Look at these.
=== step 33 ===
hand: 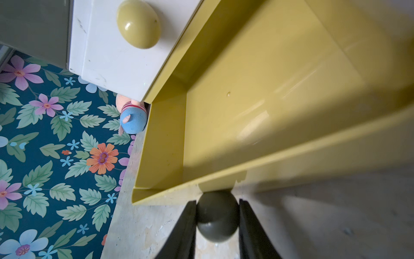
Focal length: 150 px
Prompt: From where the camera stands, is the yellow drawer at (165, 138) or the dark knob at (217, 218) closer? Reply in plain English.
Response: That's the dark knob.

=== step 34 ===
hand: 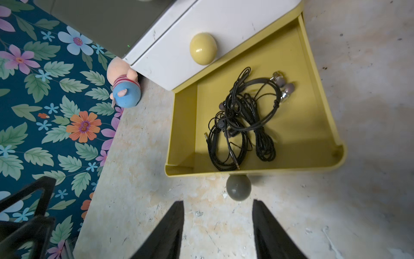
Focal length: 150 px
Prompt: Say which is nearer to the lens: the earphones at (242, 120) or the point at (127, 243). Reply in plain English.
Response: Looks like the earphones at (242, 120).

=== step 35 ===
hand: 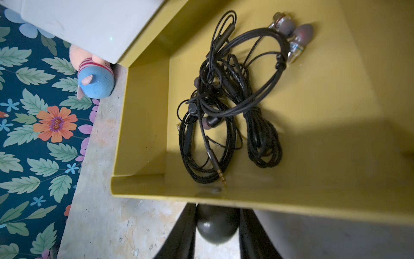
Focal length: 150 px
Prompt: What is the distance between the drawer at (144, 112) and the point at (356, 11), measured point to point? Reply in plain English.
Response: Looks like 19.2 cm.

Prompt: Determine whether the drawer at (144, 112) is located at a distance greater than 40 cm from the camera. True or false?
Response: false

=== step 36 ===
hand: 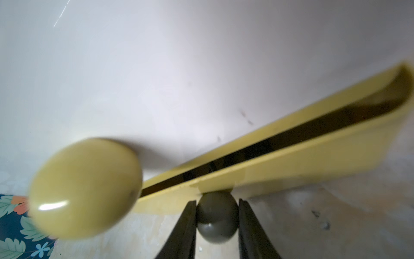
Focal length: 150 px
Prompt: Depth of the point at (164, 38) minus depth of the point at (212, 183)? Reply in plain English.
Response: Just about -5.0 cm.

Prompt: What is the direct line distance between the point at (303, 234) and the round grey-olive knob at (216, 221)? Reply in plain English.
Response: About 5.8 cm apart.

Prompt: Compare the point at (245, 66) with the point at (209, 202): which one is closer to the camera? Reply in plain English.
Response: The point at (245, 66), it seems.

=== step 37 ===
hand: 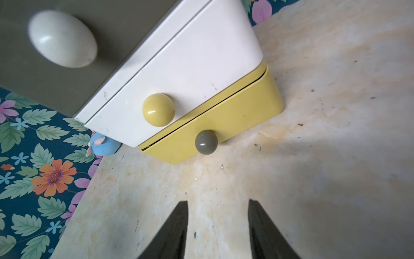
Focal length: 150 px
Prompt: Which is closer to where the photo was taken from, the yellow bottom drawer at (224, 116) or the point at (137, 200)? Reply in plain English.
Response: The yellow bottom drawer at (224, 116) is in front.

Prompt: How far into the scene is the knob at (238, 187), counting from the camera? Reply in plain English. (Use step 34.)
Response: Looks like 15.5 cm.

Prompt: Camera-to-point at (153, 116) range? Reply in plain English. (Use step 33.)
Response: 18.9 cm from the camera.

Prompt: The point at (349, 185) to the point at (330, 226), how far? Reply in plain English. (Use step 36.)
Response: Roughly 2.5 cm in a straight line.

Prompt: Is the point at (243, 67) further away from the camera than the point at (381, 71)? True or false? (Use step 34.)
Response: true

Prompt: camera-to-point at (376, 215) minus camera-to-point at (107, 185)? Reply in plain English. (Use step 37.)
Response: I'd say -27.3 cm.

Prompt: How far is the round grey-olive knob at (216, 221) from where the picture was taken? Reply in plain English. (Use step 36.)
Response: It's 7.8 cm away.

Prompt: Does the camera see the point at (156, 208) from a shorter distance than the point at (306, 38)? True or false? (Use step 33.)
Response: false

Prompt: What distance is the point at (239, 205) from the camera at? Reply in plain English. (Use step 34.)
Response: 18.8 cm.

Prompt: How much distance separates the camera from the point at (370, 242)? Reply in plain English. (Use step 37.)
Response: I'd estimate 9.8 cm.

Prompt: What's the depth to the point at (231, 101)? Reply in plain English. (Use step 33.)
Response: That's 14.5 cm.

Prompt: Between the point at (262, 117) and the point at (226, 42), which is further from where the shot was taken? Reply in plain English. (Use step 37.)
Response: I'd go with the point at (262, 117).

